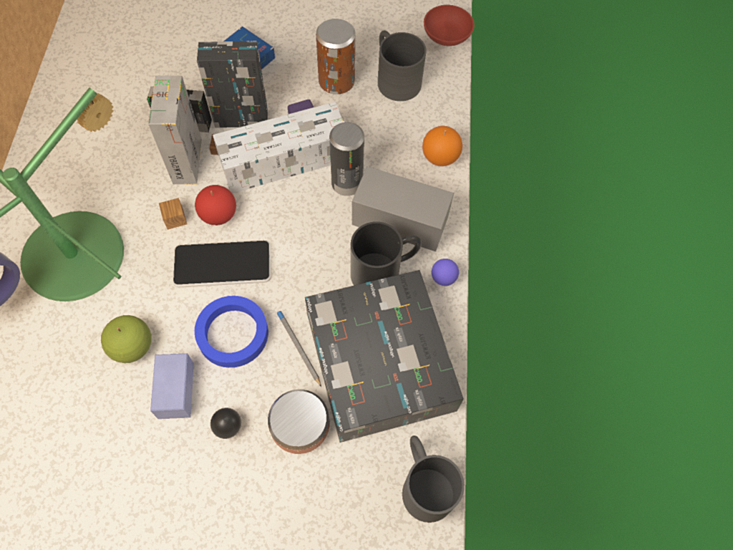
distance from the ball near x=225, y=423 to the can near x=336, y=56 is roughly 0.62 m
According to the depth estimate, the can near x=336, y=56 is 1.16 m from the camera.
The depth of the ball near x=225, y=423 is 0.95 m.
